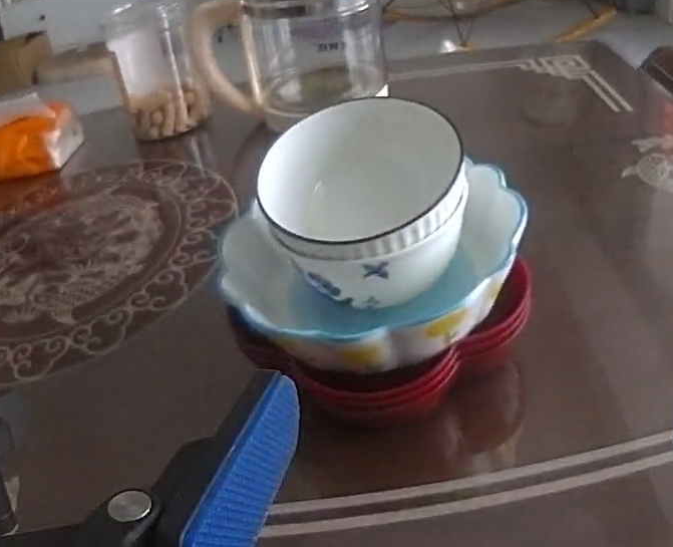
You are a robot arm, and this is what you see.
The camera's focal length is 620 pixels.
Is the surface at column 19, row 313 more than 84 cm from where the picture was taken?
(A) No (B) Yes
A
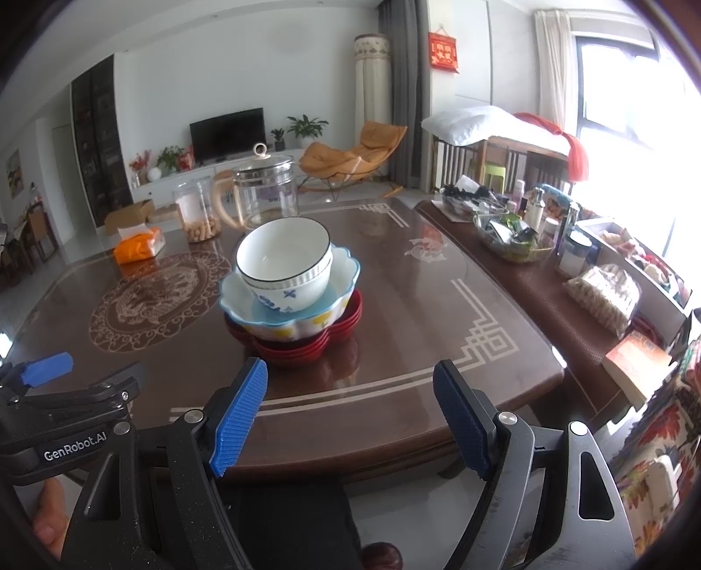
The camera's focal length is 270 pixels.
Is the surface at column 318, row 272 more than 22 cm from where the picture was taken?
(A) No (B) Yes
B
